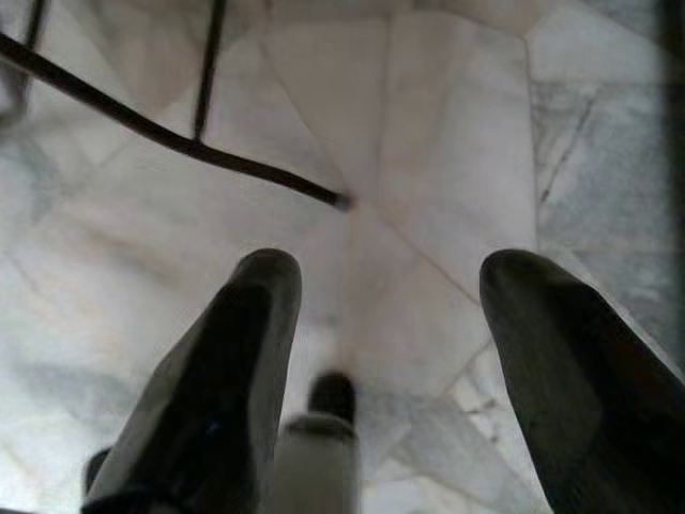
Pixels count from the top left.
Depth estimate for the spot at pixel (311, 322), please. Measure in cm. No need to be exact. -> Estimated at 65 centimeters.
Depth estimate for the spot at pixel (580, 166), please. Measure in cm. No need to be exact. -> Estimated at 69 centimeters.
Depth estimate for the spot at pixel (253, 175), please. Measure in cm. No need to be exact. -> Estimated at 58 centimeters.
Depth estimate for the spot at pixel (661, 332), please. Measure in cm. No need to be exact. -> Estimated at 65 centimeters.
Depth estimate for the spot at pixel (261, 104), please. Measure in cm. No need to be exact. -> Estimated at 70 centimeters.
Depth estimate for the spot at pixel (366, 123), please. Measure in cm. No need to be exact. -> Estimated at 70 centimeters.
